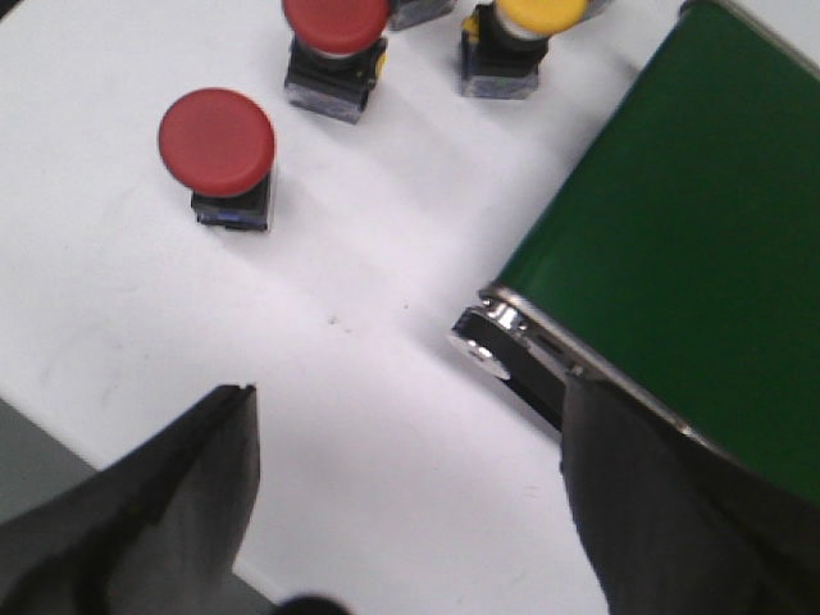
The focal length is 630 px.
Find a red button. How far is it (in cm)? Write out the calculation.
Position in the image: (218, 141)
Opposite edges: (159, 142), (274, 142)
Size in pixels = 274 − 159 = 115 px
Real size ≈ 3.7 cm
Depth = focal length × real size ÷ size in pixels = 630 × 3.7 ÷ 115 = 20.3 cm
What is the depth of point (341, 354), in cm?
28.3
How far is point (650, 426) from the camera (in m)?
0.095
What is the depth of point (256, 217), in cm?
25.6
